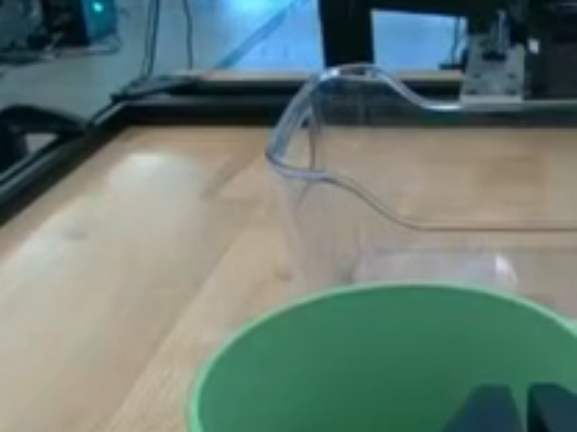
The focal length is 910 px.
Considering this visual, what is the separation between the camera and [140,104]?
802 mm

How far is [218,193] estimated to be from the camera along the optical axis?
2.098 feet

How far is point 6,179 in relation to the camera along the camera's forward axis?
2.150 feet

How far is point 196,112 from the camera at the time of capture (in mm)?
794

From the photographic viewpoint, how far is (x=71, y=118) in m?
0.737

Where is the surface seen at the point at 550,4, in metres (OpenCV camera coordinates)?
(0.202, -0.163, 0.680)

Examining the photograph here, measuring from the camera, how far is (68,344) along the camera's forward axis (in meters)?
0.467

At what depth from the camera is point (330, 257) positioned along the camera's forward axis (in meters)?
0.370

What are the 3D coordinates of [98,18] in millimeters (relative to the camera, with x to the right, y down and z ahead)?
(-945, -1010, 4880)

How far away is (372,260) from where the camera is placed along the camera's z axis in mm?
365

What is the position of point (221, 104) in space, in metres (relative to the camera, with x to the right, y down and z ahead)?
(-0.053, -0.094, 0.795)

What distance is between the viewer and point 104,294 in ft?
1.691
